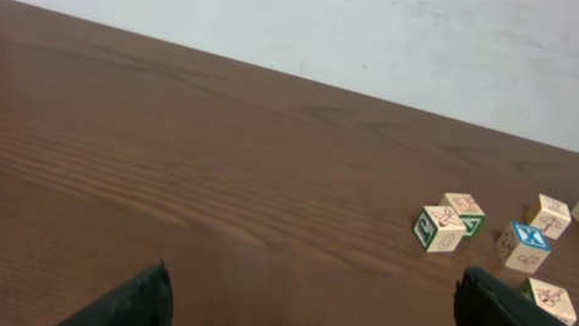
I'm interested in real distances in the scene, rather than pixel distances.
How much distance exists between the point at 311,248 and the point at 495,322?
25.7 cm

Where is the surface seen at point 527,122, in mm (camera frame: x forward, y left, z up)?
(575, -358, 60)

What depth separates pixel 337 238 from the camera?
34.6cm

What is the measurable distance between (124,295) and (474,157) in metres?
0.515

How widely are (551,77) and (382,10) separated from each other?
10.18 inches

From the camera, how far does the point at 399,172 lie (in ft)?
1.475

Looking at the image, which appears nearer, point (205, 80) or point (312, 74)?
point (205, 80)

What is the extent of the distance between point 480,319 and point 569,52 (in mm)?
578

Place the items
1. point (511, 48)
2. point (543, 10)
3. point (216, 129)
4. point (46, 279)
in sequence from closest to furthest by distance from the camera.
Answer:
point (46, 279)
point (216, 129)
point (543, 10)
point (511, 48)

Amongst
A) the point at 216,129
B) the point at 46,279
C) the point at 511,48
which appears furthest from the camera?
the point at 511,48

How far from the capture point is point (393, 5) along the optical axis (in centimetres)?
52.1

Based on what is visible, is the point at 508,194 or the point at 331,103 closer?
the point at 508,194

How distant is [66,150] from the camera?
1.208ft

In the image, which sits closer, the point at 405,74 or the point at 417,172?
the point at 417,172

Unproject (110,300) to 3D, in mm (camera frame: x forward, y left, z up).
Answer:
(77, 33, -25)

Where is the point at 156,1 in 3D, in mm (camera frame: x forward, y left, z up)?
(574, 190, 230)

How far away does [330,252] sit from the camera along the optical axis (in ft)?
1.090

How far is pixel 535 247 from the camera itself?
340 mm

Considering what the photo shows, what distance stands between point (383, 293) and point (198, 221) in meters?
0.156

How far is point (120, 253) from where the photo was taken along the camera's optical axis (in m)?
0.292

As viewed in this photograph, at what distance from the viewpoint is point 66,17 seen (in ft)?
1.959

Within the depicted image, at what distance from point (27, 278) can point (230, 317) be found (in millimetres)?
129

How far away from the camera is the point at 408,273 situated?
12.98 inches
